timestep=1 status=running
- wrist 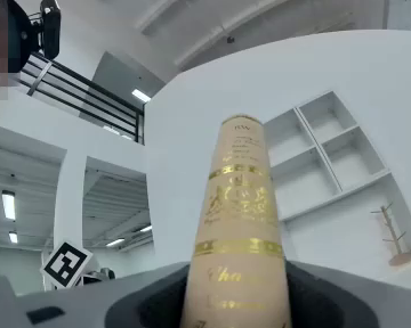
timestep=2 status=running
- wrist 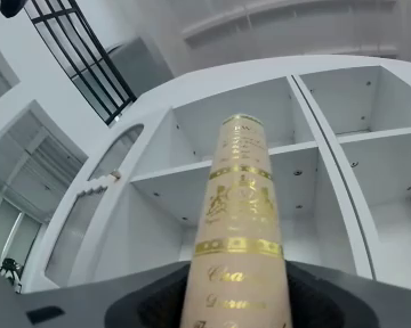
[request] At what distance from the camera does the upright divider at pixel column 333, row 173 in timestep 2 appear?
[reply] Around 18 cm.
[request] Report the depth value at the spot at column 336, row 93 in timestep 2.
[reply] It's about 41 cm away.
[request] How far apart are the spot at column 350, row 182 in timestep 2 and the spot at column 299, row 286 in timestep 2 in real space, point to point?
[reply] It comes to 17 cm.
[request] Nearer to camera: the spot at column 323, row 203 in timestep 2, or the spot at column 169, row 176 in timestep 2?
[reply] Pretty sure it's the spot at column 323, row 203 in timestep 2.
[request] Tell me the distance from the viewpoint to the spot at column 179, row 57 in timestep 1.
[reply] 429 cm.
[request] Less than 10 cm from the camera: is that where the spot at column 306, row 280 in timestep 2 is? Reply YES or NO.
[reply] YES
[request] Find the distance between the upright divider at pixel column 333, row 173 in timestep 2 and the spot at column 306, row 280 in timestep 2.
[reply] approx 17 cm
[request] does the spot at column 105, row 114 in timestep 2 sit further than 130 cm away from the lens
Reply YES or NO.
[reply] YES
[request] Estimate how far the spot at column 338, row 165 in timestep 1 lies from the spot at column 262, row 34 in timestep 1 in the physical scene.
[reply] Close to 394 cm.
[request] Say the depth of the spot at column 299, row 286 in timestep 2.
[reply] 7 cm or so.
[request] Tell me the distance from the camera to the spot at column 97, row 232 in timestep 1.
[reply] Its depth is about 445 cm.
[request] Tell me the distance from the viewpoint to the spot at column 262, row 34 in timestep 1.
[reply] The camera is 339 cm from the spot at column 262, row 34 in timestep 1.
